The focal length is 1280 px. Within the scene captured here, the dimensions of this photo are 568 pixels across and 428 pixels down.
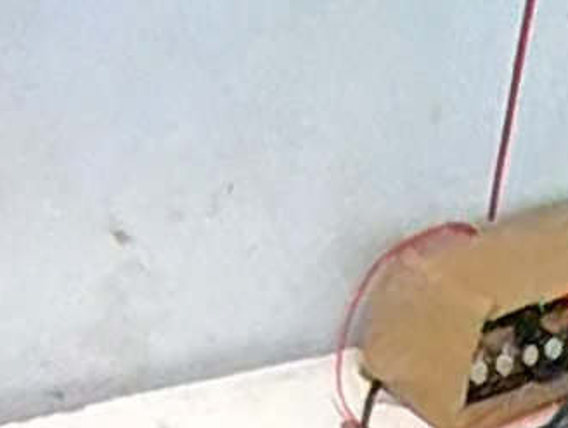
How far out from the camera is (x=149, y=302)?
65.0 cm

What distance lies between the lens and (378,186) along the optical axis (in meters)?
0.701

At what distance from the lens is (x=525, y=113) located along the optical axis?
28.44 inches

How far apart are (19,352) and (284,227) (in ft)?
0.509

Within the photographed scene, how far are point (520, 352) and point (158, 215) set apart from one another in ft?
0.668

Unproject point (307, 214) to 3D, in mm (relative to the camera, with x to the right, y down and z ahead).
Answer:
(12, 0, 686)

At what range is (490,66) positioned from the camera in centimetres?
70.3

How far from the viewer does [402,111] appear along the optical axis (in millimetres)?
692

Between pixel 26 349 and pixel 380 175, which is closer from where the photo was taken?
pixel 26 349

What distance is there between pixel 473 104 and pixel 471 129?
13 millimetres

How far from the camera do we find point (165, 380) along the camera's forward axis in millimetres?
680

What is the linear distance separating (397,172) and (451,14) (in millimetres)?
89

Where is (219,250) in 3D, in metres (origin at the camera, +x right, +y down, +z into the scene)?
(-0.034, 0.019, 0.662)

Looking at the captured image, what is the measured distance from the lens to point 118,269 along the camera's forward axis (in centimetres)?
63.2

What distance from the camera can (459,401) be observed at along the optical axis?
2.149ft

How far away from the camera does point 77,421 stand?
0.635 meters

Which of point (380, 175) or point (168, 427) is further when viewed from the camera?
point (380, 175)

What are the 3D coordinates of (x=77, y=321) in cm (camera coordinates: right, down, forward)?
(-10.2, 5.3, 62.8)

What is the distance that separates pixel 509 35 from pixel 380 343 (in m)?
0.181

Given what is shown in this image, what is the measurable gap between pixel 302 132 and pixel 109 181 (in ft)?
0.353
